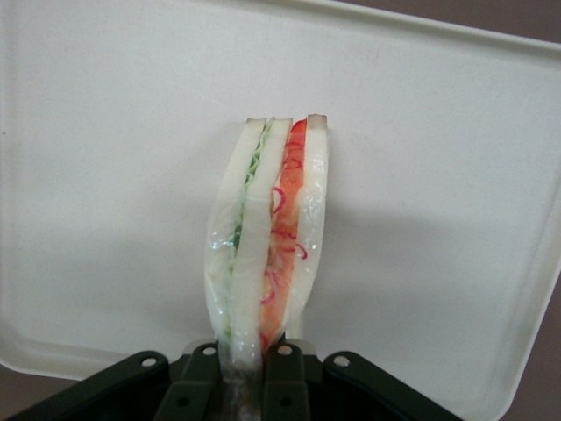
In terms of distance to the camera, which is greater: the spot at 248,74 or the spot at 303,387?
the spot at 248,74
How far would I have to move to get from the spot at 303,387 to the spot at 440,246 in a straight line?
about 0.171 m
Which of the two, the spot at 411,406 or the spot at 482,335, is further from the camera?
the spot at 482,335
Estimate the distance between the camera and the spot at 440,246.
about 0.228 m
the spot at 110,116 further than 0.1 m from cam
yes
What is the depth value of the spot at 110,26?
about 0.199 m
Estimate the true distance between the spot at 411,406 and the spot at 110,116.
about 0.218 m
